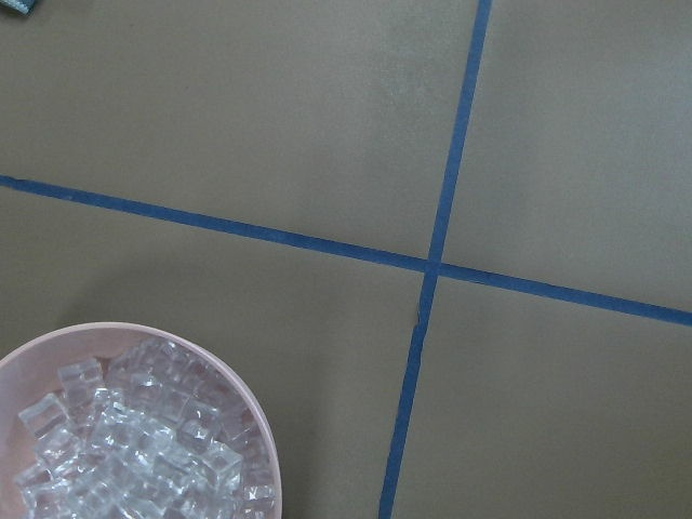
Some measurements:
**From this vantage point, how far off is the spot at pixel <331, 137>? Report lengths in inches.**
Maybe 15.5 in.

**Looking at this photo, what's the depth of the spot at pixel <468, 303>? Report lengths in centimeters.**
It's about 37.8 cm away.

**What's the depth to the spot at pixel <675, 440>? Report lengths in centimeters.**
I'd say 36.4 cm.

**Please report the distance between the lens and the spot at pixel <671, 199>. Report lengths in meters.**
I'd estimate 0.379 m.

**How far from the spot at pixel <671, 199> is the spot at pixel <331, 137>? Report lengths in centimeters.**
Looks like 26.5 cm.

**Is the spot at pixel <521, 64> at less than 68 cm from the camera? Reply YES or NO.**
YES

